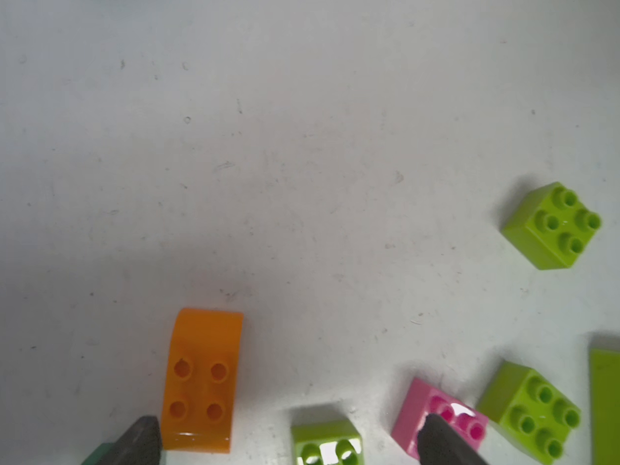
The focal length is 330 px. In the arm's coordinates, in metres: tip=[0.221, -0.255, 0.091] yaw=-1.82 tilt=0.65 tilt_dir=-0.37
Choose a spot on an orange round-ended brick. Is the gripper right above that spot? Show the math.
Orange round-ended brick: pixel (204, 379)
Where the gripper would land: (259, 368)
Offset right in the image ≈ -0.026 m
Offset up in the image ≈ 0.000 m
Image right, in the arm's axes = (cos(yaw), sin(yaw)) = (cos(-1.82), sin(-1.82)) = (-0.247, -0.969)
Image up, in the arm's axes = (-sin(yaw), cos(yaw)) = (0.969, -0.247)
Move = offset right × image right + offset up × image up = -0.026 × (-0.247, -0.969) + 0.000 × (0.969, -0.247) = (0.006, 0.025) m
Target = tip + move = (0.221, -0.255) + (0.006, 0.025) = (0.227, -0.230) m
Distance to move = √(0.006² + 0.025²) = 0.026 m
Lined up (within 0.02 m)? 0.026 ≥ 0.02, so no
